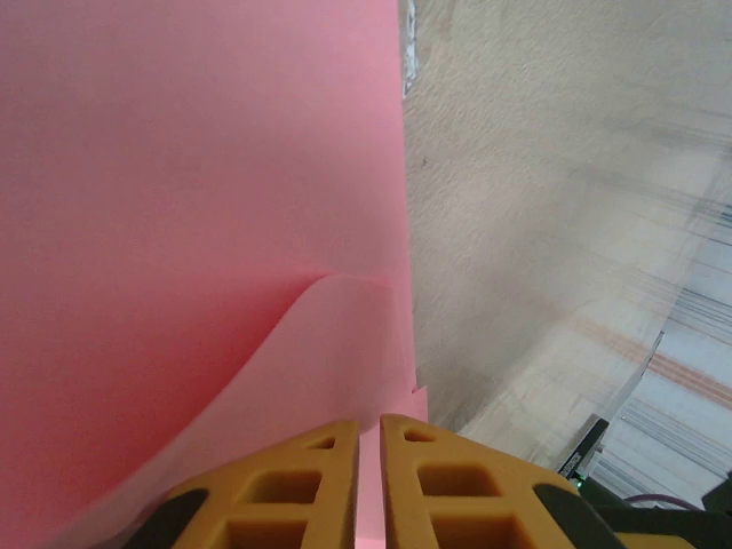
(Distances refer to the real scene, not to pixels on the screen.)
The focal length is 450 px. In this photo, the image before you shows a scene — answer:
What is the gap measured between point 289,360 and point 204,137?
1.47 inches

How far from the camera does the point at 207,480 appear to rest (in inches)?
2.61

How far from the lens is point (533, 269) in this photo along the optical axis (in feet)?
0.440

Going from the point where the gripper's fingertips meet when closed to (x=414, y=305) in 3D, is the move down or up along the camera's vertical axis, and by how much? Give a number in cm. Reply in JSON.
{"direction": "up", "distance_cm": 2.7}

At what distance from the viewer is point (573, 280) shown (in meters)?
0.171

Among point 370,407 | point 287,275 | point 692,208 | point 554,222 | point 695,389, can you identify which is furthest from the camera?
point 695,389

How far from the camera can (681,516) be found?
0.106 m

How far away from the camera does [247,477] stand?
0.068 meters

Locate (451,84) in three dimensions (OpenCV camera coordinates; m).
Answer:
(0.014, -0.030, 0.071)

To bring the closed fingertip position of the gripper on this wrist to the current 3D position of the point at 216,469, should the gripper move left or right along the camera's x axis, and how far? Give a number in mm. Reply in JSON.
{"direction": "left", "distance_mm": 24}

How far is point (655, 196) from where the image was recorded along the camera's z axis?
211 mm

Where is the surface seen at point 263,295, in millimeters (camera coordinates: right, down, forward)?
(-13, 3, 61)

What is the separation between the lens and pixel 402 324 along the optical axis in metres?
0.091

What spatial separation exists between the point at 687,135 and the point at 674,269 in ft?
0.761

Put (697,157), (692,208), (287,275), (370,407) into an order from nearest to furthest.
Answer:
(287,275) < (370,407) < (697,157) < (692,208)

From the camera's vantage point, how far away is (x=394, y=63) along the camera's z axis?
0.061 metres

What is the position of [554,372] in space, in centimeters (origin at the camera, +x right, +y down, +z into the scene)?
(9.3, 4.9, 21.5)

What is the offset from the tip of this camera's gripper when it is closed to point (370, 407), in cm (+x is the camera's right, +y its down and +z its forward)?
(0.1, -0.5, 0.1)

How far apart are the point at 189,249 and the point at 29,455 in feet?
0.090

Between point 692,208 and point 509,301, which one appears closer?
point 509,301

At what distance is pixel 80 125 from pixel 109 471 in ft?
0.138

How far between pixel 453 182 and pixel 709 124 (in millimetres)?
228

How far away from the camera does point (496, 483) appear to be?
0.213 ft

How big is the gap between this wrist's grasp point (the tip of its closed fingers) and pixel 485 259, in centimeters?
4.9

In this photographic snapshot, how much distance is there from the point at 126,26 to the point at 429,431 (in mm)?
74

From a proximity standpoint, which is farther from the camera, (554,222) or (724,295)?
(724,295)

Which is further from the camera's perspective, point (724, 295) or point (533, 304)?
point (724, 295)
